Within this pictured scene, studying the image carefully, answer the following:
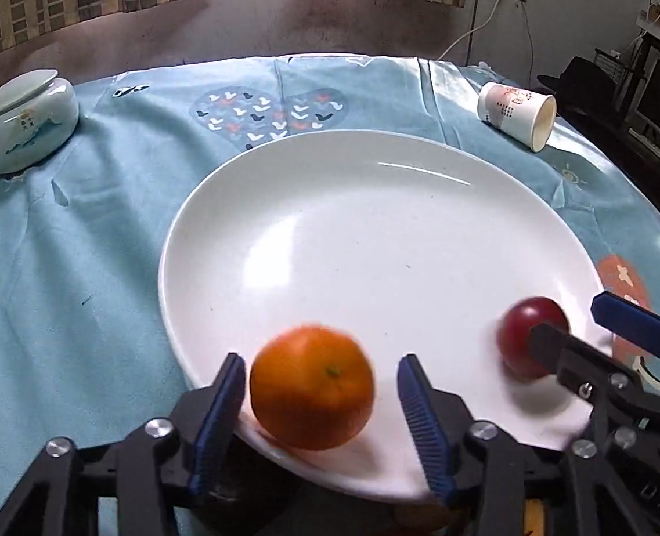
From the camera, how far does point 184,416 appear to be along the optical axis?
79 mm

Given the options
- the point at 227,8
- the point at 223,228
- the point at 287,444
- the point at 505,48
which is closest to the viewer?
the point at 287,444

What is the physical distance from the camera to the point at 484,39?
88.4 centimetres

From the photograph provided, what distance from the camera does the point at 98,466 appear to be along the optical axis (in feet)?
0.20

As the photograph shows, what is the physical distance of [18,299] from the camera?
0.549 feet

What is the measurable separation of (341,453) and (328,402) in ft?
0.15

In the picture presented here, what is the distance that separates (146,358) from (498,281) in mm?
209

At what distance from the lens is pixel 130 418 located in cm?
13.8

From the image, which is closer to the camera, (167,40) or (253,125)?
(253,125)

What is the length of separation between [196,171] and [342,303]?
16.8cm

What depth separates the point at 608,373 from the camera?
9.1cm

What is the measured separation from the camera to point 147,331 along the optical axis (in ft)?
0.56

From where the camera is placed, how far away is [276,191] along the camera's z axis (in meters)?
0.23

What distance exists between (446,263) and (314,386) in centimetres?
14.8

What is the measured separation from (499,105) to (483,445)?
39.5cm

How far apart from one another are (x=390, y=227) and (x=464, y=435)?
173 millimetres

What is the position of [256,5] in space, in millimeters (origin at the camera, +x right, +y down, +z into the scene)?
(-186, -690, 736)

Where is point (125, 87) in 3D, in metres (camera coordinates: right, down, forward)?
(-0.269, -0.240, 0.372)

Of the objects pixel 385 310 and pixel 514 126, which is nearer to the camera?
pixel 385 310

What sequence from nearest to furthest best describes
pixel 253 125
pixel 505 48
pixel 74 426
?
pixel 74 426, pixel 253 125, pixel 505 48

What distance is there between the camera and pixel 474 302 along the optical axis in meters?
0.20

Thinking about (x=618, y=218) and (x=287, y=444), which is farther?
(x=618, y=218)

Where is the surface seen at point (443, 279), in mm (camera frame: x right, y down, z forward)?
(68, 7, 206)
